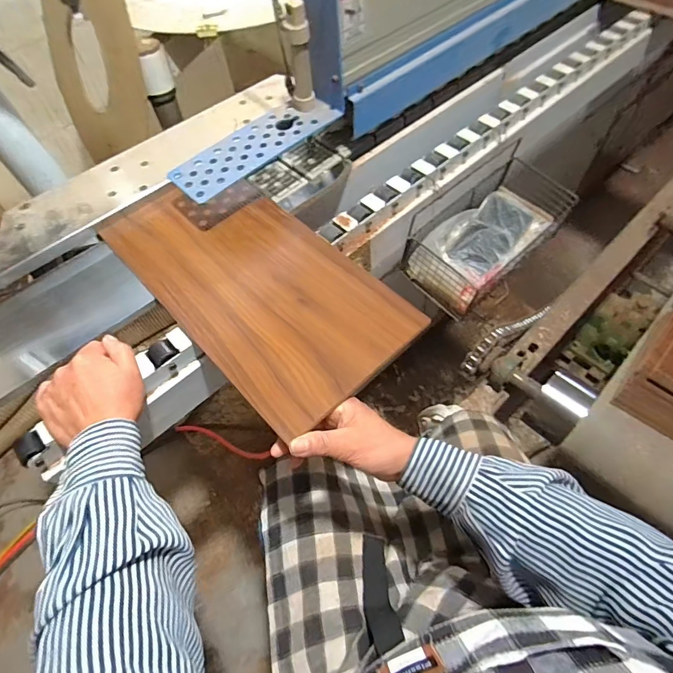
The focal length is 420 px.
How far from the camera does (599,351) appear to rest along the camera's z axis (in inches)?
46.75

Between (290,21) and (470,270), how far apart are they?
1.329ft

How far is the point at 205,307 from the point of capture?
1.519 ft

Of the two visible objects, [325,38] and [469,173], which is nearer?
[325,38]

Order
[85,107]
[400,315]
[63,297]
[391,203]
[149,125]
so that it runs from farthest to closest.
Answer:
[85,107] > [149,125] > [63,297] > [391,203] > [400,315]

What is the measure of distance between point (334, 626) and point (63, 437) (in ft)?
1.14

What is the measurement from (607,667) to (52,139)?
246.2 centimetres

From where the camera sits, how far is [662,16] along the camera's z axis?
32.91 inches

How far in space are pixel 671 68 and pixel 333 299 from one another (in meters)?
1.61

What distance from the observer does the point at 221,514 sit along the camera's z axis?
1.26 meters

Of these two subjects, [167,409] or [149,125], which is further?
[149,125]

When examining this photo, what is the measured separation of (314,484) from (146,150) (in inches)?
21.02

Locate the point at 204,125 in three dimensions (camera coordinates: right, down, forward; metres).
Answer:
(-0.197, -0.315, 0.637)

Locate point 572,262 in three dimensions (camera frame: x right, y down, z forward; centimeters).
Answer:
(98.1, -30.4, 175.2)

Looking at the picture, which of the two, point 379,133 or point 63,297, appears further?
point 63,297

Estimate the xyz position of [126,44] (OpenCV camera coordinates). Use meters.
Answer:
(-0.423, -0.589, 0.864)

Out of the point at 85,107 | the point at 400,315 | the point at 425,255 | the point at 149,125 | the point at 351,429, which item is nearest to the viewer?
the point at 351,429

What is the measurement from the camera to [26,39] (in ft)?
5.42

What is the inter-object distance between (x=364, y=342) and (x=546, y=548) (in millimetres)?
243

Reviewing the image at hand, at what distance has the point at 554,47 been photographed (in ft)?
2.92

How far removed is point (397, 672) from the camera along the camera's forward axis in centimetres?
28.5

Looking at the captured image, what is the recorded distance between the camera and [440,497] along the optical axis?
0.40 meters

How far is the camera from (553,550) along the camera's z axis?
356 millimetres
